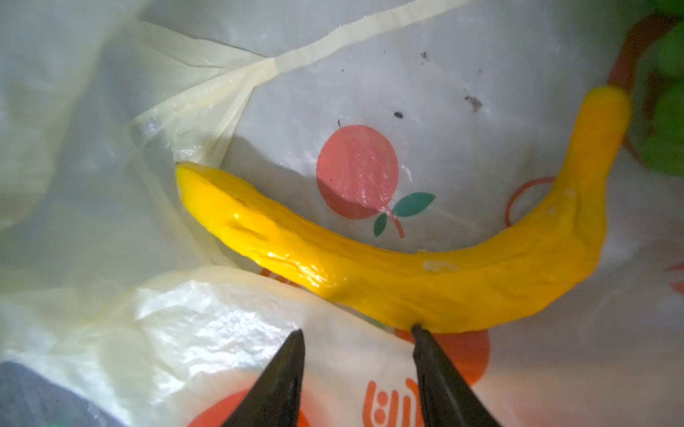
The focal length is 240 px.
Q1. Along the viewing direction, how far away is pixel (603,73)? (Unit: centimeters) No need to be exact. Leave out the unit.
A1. 10

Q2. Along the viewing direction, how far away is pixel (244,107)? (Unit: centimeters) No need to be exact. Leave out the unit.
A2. 13

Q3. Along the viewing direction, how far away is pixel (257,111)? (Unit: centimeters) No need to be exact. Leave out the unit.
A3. 13

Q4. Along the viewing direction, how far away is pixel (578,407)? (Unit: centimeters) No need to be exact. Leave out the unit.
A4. 12

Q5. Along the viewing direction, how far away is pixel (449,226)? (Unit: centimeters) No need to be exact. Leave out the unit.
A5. 12

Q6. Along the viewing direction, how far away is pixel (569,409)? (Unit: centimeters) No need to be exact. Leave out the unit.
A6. 12

